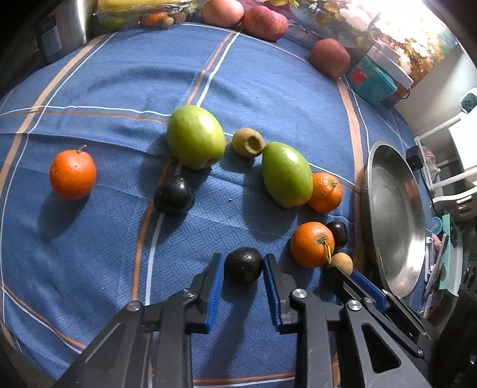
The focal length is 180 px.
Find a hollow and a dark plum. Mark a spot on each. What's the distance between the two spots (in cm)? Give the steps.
Hollow: at (255, 143), depth ≈ 13.3 cm
Dark plum: at (243, 263), depth ≈ 11.4 cm
Gap in the image plane ≈ 8.5 cm
Depth gap = 13.3 - 11.4 = 1.9 cm
Total distance = √(gap in the image plane² + depth gap²) = √(8.5² + 1.9²) = 8.7 cm
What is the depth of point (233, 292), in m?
0.123
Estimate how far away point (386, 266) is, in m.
0.187
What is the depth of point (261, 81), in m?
0.173
